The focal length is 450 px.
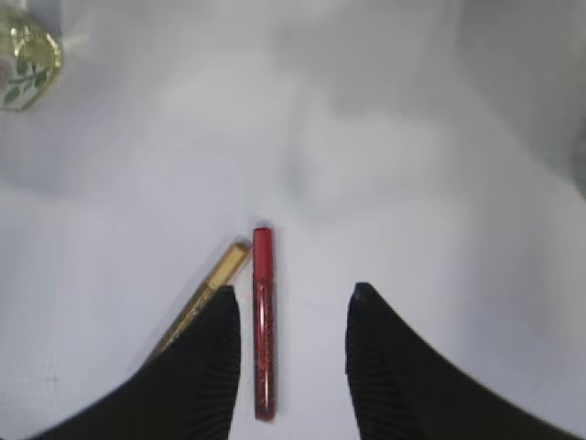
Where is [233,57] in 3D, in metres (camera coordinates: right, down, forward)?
(-0.038, -0.091, 0.282)

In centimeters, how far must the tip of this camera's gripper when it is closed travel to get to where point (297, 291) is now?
17.2

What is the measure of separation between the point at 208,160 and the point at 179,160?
0.02m

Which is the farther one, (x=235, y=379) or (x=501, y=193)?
(x=501, y=193)

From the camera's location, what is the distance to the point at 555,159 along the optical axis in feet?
0.85

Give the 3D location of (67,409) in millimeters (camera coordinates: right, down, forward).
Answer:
(-164, 149, 326)

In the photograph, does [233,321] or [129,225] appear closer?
[233,321]

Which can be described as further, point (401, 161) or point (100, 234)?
point (100, 234)

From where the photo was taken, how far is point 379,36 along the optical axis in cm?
26.7

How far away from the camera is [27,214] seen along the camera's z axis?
316mm

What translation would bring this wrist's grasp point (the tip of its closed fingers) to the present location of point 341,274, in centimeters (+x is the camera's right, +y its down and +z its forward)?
(3.0, 2.0, 16.4)

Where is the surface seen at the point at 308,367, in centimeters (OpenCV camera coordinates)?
(0.8, 10.7, 29.4)

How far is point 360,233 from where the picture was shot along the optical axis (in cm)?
28.0

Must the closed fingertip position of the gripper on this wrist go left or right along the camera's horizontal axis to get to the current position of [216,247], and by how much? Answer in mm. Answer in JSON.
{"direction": "left", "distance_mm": 51}

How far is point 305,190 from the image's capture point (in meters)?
0.28

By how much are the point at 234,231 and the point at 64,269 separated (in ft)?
0.41

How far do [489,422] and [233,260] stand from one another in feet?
0.76

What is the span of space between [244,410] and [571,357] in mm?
207

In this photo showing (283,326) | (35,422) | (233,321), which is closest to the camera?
(233,321)

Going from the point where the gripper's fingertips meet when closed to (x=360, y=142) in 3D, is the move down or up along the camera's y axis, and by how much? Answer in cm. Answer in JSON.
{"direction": "up", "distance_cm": 6.2}

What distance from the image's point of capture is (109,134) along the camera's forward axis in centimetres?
30.1

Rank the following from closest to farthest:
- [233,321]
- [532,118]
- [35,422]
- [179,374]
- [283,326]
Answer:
[179,374]
[233,321]
[532,118]
[283,326]
[35,422]

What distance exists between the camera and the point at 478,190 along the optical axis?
0.873 ft

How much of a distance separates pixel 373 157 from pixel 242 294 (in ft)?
0.40

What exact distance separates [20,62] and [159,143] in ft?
0.29

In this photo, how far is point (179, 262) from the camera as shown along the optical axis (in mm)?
301

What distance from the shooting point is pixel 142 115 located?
0.30 m
